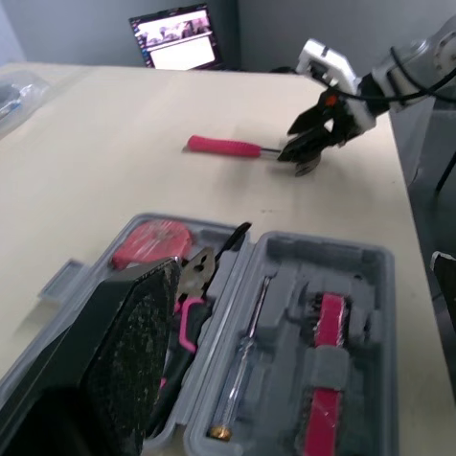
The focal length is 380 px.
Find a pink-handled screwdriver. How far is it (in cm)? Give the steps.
Position in the image: (198, 144)
Opposite edges: (188, 142), (278, 154)
Span in pixels = √((278 − 188)² + (154 − 142)²) = 91 px
True span ≈ 11.9 cm
Distance from the camera = focal length × true span / span in pixels = 380 × 11.9 / 91 = 49.7 cm
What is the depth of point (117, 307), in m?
0.066
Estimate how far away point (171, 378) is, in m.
0.237
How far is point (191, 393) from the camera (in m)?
0.228
